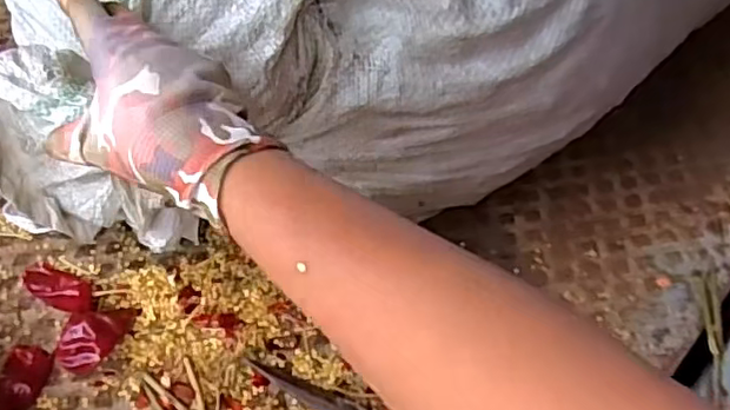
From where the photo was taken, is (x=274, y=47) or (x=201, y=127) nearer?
(x=201, y=127)

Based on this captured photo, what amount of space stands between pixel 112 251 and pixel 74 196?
9.3 cm

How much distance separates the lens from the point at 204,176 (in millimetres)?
292

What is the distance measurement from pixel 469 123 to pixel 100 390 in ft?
0.964

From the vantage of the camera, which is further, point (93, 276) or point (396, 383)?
point (93, 276)

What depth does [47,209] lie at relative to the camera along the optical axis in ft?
1.376

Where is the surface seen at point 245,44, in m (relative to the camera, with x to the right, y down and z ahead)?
(-0.068, -0.091, 0.383)

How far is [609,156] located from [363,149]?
0.312m

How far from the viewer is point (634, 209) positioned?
63.9 cm

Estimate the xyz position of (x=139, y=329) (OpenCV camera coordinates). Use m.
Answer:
(-0.160, 0.088, 0.474)

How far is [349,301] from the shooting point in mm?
272

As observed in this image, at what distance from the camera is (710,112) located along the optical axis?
2.410 feet

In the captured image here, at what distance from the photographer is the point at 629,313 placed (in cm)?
56.3

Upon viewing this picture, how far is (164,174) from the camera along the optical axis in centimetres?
30.1

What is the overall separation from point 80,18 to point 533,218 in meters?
0.417

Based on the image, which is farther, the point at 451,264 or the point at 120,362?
the point at 120,362

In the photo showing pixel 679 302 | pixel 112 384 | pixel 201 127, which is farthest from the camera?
pixel 679 302

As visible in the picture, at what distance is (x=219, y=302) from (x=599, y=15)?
1.027ft

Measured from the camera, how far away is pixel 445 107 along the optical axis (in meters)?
0.437

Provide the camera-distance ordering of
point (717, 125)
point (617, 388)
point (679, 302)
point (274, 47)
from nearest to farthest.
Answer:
point (617, 388) < point (274, 47) < point (679, 302) < point (717, 125)

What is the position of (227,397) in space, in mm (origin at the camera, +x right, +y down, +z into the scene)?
(-92, 126, 452)

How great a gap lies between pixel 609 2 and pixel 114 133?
0.318 m

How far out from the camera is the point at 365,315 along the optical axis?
26.9 centimetres
